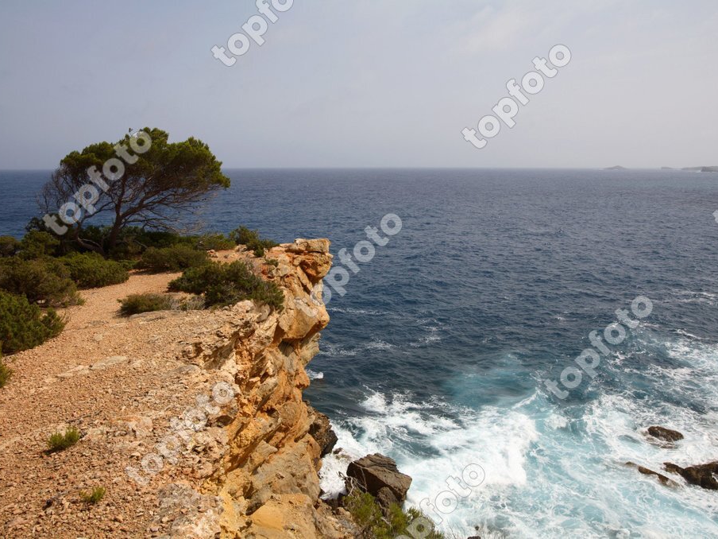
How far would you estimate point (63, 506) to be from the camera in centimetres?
760

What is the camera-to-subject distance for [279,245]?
23.1 meters

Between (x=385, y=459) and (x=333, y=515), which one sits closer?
(x=333, y=515)

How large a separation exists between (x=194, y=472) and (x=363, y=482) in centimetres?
1174

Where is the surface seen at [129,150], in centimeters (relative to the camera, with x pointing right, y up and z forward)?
(-1144, 592, 2179)

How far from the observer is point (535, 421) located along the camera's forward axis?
2342 cm

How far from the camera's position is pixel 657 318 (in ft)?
115

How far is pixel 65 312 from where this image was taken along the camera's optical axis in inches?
608

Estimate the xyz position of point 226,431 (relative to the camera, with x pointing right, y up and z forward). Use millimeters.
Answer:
(-3366, -4117, 11111)

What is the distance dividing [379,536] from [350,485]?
4.45m

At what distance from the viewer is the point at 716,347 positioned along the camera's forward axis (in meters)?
30.2

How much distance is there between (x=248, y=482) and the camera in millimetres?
12938

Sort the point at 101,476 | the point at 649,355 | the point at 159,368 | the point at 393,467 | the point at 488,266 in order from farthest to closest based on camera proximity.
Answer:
the point at 488,266, the point at 649,355, the point at 393,467, the point at 159,368, the point at 101,476

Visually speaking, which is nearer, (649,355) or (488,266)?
(649,355)

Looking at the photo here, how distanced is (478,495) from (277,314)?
1195 cm

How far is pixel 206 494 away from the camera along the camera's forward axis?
8752mm

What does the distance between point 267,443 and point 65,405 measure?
23.9 ft

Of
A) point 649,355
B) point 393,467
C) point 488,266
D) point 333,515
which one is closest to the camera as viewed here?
point 333,515

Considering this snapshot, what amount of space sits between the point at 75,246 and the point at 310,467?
16.6m

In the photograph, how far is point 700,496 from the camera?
18832mm

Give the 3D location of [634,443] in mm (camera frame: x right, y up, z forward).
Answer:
(13511, -8570, 21516)

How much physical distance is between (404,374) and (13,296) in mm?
20429
